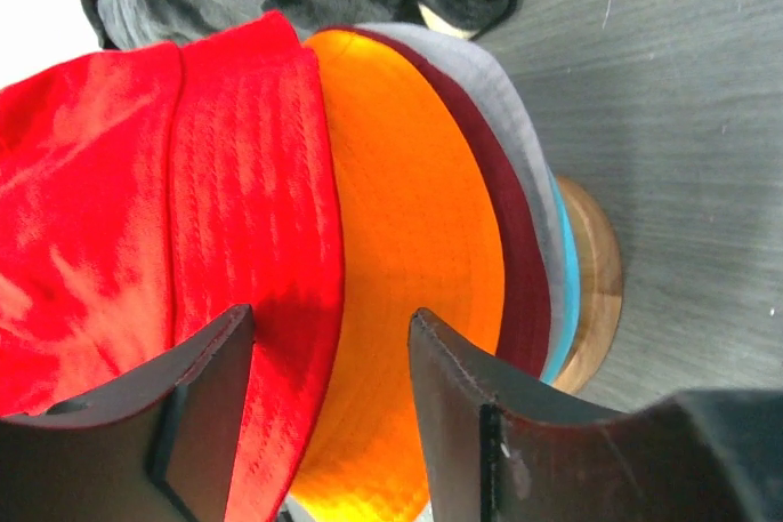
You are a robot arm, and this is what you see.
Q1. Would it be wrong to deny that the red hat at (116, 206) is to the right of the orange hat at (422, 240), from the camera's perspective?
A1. No.

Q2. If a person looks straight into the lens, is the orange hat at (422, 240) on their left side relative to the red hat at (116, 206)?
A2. Yes.

